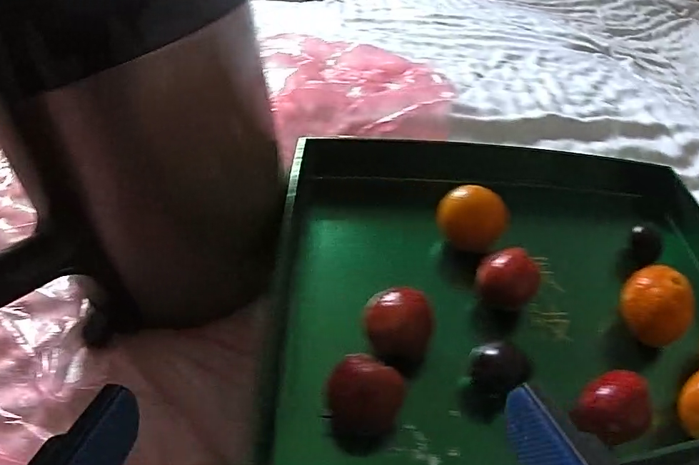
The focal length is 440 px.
> How wide is the apple seen at (363, 390), so I know how far to open the claw? I need it in cm.
Approximately 3.1 cm
> How far do you reckon the apple seen at (363, 390) is from the green tray seen at (360, 232)? I need it in cm.
Approximately 12.0 cm
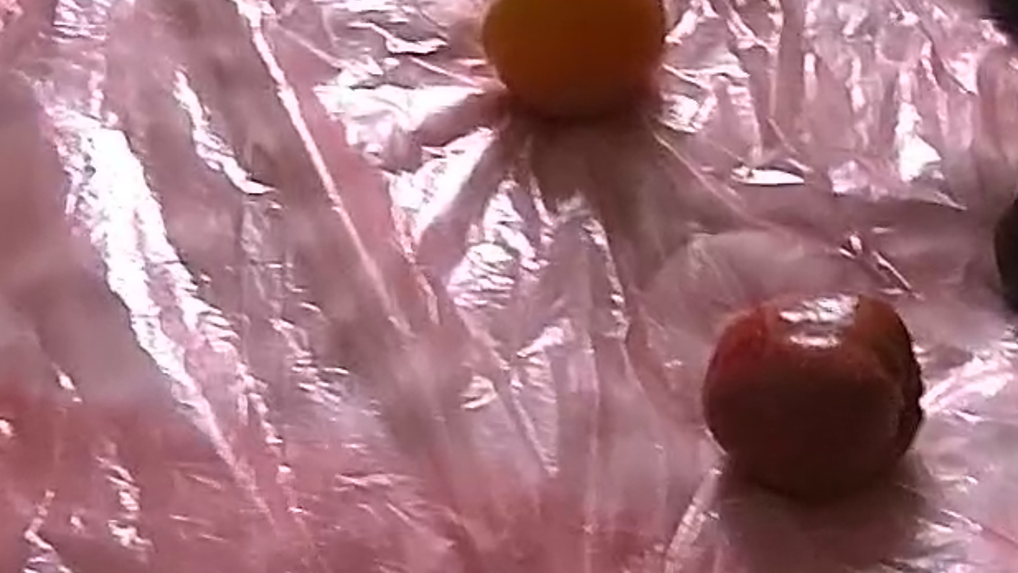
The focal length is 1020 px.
> How wide is the small red fruit seen at (814, 387), so I know how far to open the claw? I need it in cm.
Approximately 3.1 cm
> How far do you reckon the small red fruit seen at (814, 387) is from the pink cloth seen at (192, 327)? I need it in cm.
Approximately 10.1 cm
